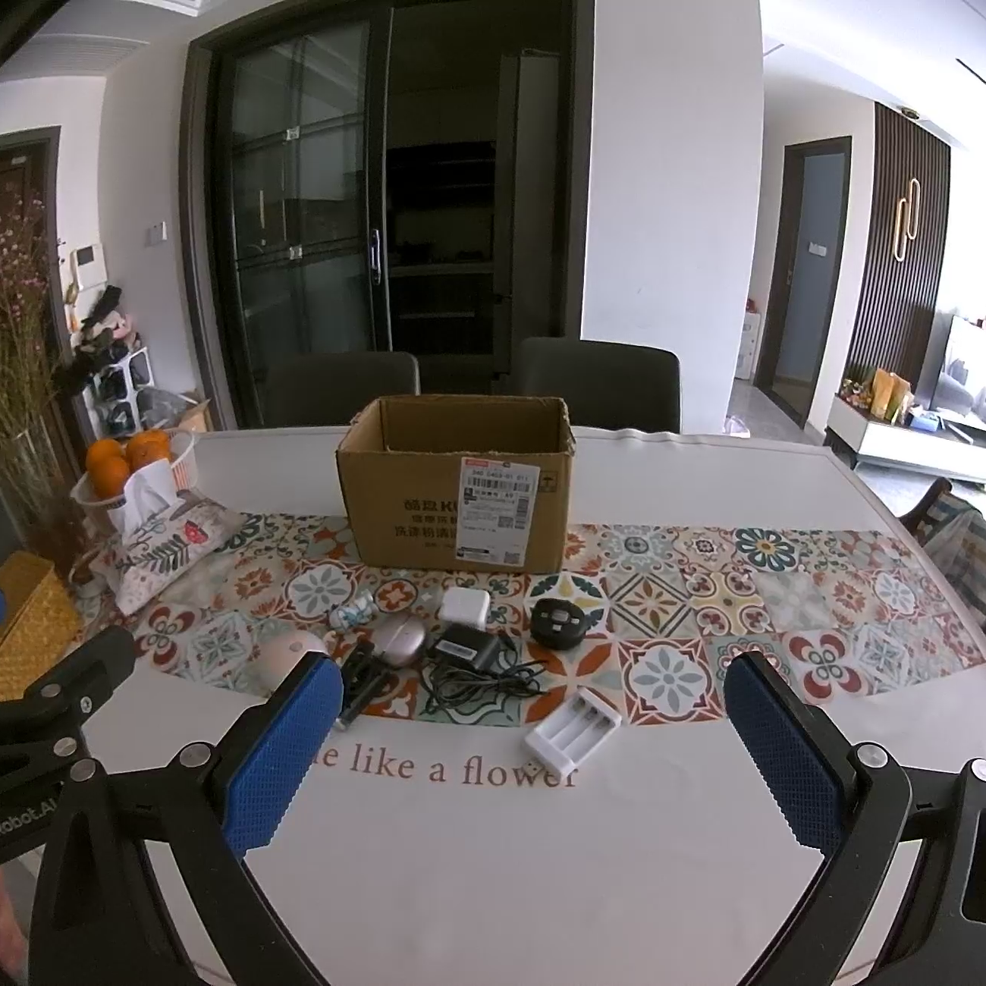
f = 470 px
measured depth of the black round gadget @ <558, 623> (centimeters):
43.1
depth of the white cube charger @ <466, 607> (centimeters):
44.0
the black round gadget @ <558, 623> width (real) (centimeters):
5.4
range the white cube charger @ <466, 607> to the white battery charger @ <576, 730> (centimeters):
15.7
